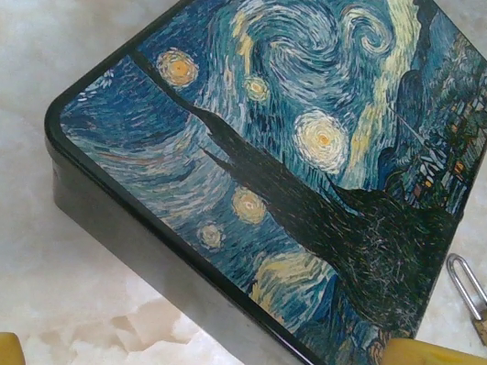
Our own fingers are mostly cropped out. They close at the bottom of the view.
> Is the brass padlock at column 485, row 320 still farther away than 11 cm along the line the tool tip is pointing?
Yes.
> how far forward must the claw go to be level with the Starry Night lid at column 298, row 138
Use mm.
93
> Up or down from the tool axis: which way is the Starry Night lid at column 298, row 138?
up
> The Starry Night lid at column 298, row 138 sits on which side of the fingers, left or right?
right
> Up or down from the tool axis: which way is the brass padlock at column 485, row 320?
down
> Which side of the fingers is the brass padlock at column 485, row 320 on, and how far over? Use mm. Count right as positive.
234
